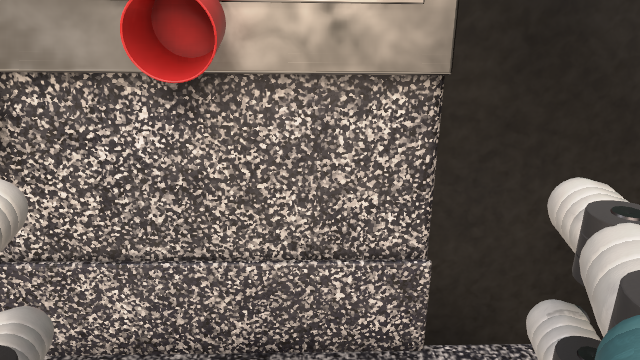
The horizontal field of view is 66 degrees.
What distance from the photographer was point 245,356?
67.8 centimetres

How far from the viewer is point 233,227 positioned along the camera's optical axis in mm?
635

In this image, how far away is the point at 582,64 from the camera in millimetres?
1479

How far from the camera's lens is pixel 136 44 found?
1.550 ft

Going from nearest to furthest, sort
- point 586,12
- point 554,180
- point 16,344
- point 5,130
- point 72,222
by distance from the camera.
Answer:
point 16,344
point 5,130
point 72,222
point 586,12
point 554,180

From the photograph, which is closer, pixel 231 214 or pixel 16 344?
pixel 16 344

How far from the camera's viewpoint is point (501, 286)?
1.734 m

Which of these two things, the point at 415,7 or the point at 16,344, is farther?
the point at 415,7

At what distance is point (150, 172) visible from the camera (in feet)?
1.988

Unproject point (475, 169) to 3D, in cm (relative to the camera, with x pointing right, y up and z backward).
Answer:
(49.6, 3.3, -158.1)

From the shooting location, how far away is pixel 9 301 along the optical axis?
25.33 inches

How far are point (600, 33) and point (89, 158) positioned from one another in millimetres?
1447

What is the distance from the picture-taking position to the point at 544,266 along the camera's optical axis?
171.2 centimetres

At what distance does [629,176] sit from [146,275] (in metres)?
1.570

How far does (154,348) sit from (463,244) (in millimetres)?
1223

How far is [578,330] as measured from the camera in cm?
12.7

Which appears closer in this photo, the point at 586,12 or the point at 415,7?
the point at 415,7

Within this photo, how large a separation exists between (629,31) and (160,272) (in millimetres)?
1483

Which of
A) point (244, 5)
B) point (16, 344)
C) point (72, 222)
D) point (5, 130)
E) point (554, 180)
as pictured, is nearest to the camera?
point (16, 344)

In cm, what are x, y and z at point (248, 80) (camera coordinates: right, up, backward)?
(-8.2, 11.5, -57.2)

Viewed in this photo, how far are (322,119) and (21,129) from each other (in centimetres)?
35.4

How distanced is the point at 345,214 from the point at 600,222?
21.04 inches

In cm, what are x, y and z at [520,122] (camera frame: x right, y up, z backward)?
(62.0, 17.8, -153.3)
